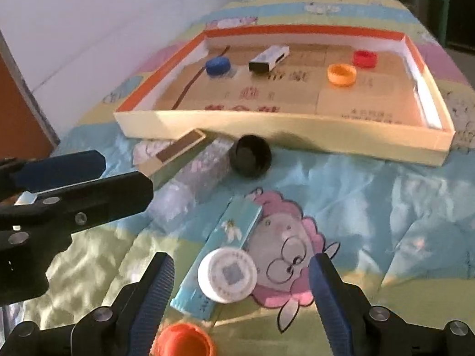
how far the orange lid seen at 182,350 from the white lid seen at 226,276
4.8 cm.
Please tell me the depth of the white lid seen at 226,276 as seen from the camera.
13.8 cm.
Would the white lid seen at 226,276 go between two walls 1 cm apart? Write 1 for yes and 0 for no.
0
